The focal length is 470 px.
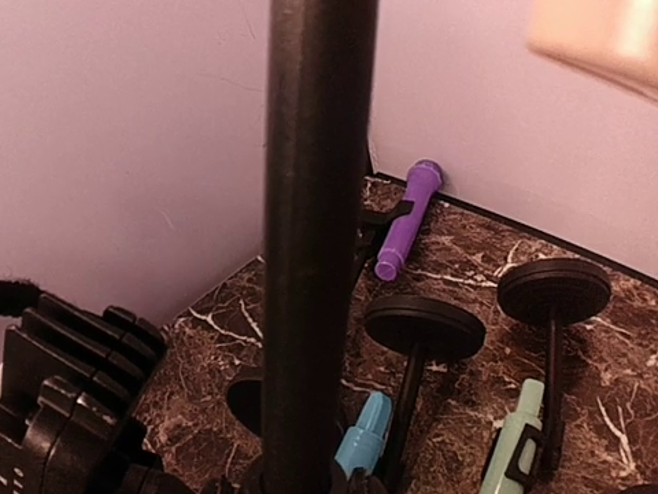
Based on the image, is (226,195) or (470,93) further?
(226,195)

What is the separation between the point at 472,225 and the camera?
59.7 cm

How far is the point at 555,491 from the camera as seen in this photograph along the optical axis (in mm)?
320

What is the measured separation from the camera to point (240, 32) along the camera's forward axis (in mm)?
563

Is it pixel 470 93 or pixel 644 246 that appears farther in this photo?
pixel 470 93

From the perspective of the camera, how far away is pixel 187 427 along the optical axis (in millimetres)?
448

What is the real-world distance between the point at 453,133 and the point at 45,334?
23.94 inches

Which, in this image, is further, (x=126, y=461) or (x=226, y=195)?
(x=226, y=195)

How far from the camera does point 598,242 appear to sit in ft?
1.70

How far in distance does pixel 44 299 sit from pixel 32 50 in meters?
0.47

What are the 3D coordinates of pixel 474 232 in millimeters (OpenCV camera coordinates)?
(187, -19, 584)

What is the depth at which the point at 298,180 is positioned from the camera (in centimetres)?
5.0

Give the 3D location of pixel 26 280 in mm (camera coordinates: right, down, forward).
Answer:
(-352, 38, 469)

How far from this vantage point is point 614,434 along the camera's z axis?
34.3 cm

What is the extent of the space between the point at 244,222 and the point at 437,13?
0.39 m

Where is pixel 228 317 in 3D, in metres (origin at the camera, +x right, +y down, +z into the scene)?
(-0.123, 0.087, 0.564)

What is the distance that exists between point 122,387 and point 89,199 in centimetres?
50.2

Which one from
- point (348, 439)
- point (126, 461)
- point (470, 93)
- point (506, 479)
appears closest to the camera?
point (126, 461)

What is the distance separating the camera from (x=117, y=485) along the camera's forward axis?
0.12 meters

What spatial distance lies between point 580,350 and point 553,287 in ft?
0.32

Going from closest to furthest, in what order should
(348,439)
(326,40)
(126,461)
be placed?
(326,40)
(126,461)
(348,439)

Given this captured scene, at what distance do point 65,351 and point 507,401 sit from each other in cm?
41.1

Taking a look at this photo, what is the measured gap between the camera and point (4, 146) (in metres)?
0.41
